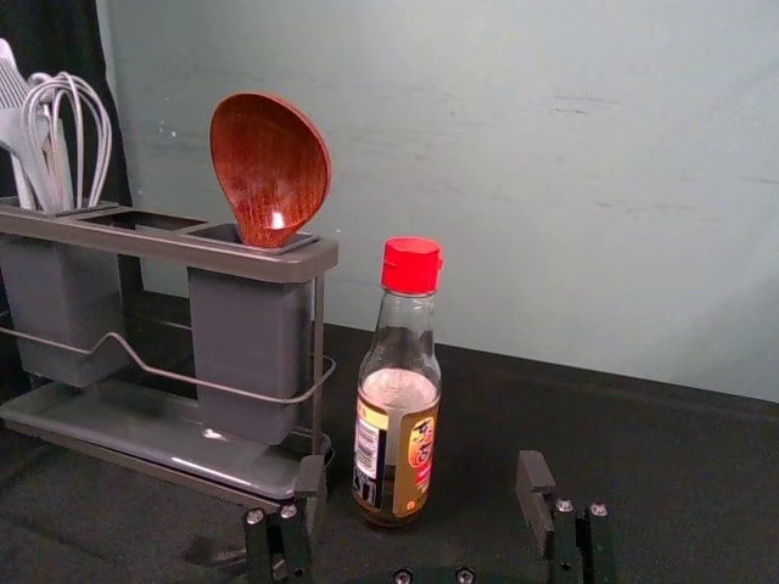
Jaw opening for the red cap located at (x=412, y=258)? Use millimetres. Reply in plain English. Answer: Probably around 28 millimetres.
